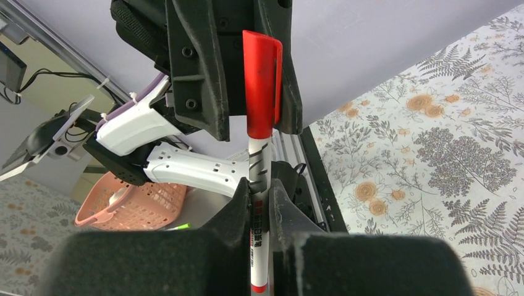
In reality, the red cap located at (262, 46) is 1.4 centimetres wide.
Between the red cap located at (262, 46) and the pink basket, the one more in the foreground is the red cap.
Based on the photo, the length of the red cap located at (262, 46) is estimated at 4.2 centimetres.
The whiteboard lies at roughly 60.8 centimetres from the camera.
